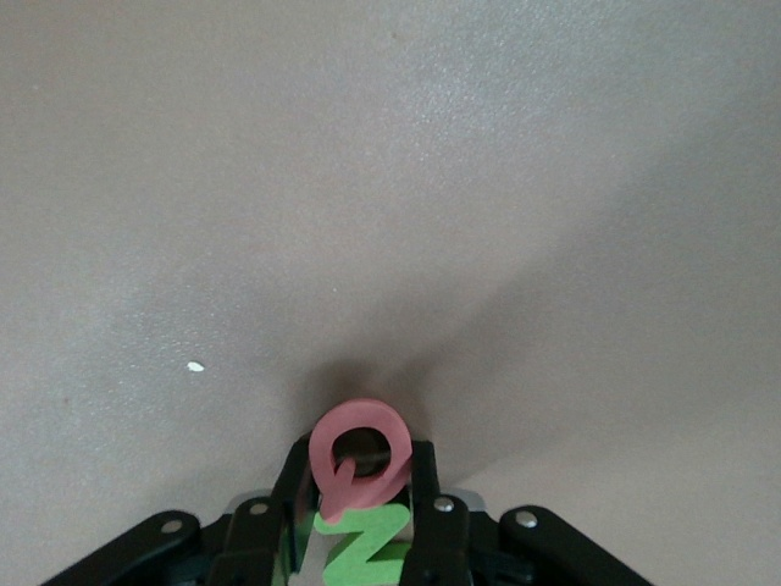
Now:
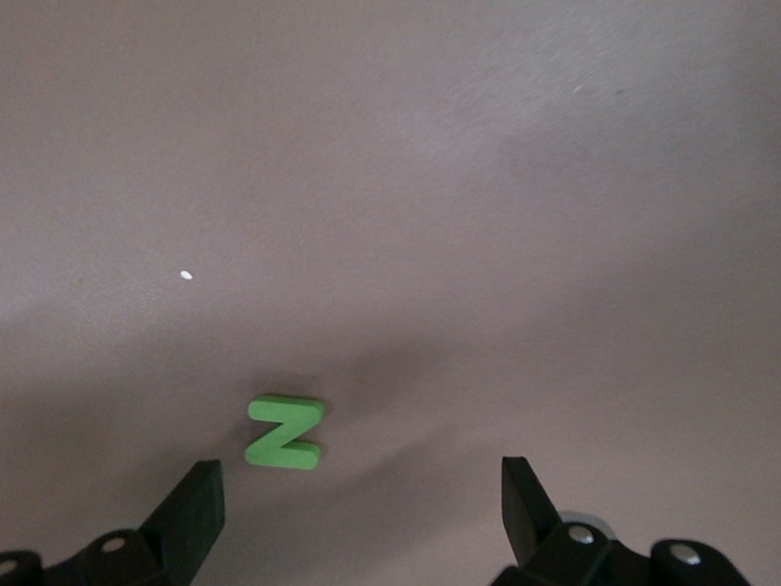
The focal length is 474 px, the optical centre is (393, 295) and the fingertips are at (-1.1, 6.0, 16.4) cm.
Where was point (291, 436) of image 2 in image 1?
[378, 546]
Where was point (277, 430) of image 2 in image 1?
[358, 541]
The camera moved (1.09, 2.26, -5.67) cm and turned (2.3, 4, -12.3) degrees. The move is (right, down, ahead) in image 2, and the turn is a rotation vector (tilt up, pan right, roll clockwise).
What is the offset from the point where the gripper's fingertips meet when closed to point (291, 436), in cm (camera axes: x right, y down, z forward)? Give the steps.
Match in image 1: (378, 546)
Lens distortion: small
Without the rotation = (378, 546) rotated by (-2.3, -4, 12.3) degrees = (287, 560)
Shift in y = 560 − 436 = 124 px
Pixels from centre = 560 − 295 = 265 px
Depth = (focal length × move down − pixels from centre × move ahead) / shift = (474 × 2.26 − 265 × (-5.67)) / 124 = (1071.24 − (-1502.55)) / 124 = 2573.79 / 124 = 20.8 cm
Right of the camera = (x − centre x) × depth / focal length = (291 − 393) × 20.8 / 474 = -4.5 cm
Down from the camera = (y − centre y) × depth / focal length = (436 − 295) × 20.8 / 474 = 6.2 cm
From the fingertips = (right, down, depth) − fingertips = (-4.5, 6.2, 20.8) − (-1.1, 6.0, 16.4) = (-3.4, 0.2, 4.4) cm
Would the fingertips close on that exact spot? no
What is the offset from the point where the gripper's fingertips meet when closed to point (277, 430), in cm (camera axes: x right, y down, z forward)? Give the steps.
Match in image 1: (358, 541)
Lens distortion: small
Without the rotation = (358, 541) rotated by (-2.3, -4, 12.3) degrees = (268, 551)
Shift in y = 551 − 430 = 121 px
Pixels from centre = 551 − 295 = 256 px
Depth = (focal length × move down − pixels from centre × move ahead) / shift = (474 × 2.26 − 256 × (-5.67)) / 121 = (1071.24 − (-1451.52)) / 121 = 2522.76 / 121 = 20.8 cm
Right of the camera = (x − centre x) × depth / focal length = (277 − 393) × 20.8 / 474 = -5.1 cm
Down from the camera = (y − centre y) × depth / focal length = (430 − 295) × 20.8 / 474 = 5.9 cm
From the fingertips = (right, down, depth) − fingertips = (-5.1, 5.9, 20.8) − (-1.1, 6.0, 16.4) = (-4.0, -0.1, 4.4) cm
Would the fingertips close on that exact spot? no
